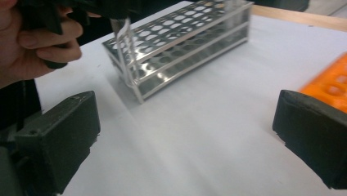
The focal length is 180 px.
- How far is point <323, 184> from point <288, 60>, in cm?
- Close to 19.4 centimetres.
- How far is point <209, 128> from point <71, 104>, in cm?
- Close to 18.0 centimetres.
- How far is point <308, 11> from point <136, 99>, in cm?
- Close to 219.6 centimetres.
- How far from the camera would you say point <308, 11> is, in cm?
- Roughly 174.7 centimetres.
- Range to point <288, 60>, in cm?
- I'd say 28.6 centimetres.
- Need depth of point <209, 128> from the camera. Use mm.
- About 224 millimetres.
